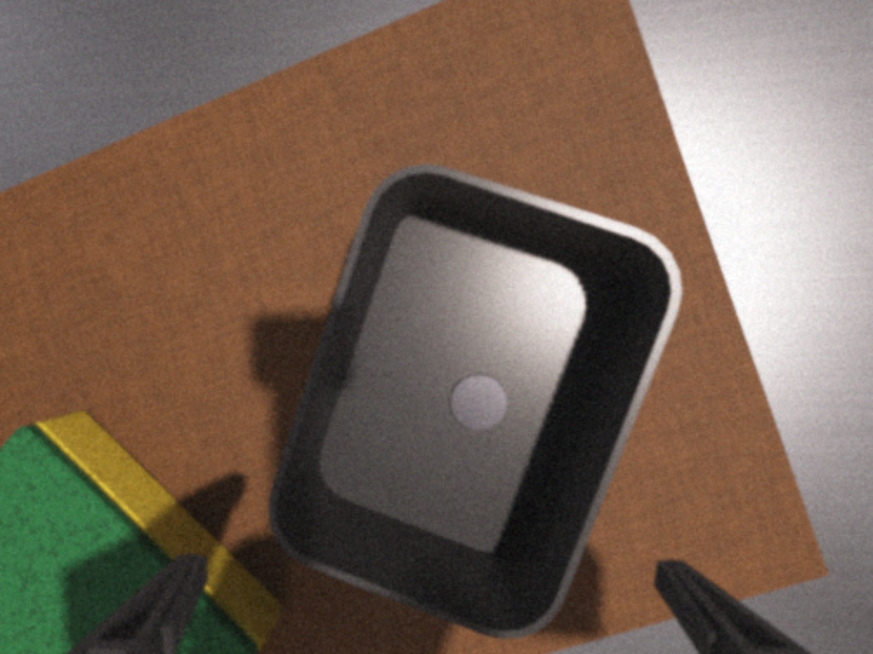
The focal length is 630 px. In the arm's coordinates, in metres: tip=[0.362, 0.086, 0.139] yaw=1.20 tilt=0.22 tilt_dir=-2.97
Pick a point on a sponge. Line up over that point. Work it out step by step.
Sponge: at (78, 562)
Spot straight below the gripper: (442, 466)
Error right in the image ≈ -0.116 m
Error up in the image ≈ -0.029 m
Image right, in the arm's axes = (cos(yaw), sin(yaw)) = (cos(1.20), sin(1.20)) = (0.362, 0.932)
Image up, in the arm's axes = (-sin(yaw), cos(yaw)) = (-0.932, 0.362)
Move = error right × image right + error up × image up = -0.116 × (0.362, 0.932) + (-0.029) × (-0.932, 0.362) = (-0.015, -0.119) m
New position = tip + move = (0.362, 0.086) + (-0.015, -0.119) = (0.347, -0.033) m
Length of the move = √((-0.015)² + (-0.119)²) = 0.120 m
Lined up before the move (within 0.02 m)? 0.120 ≥ 0.02, so no
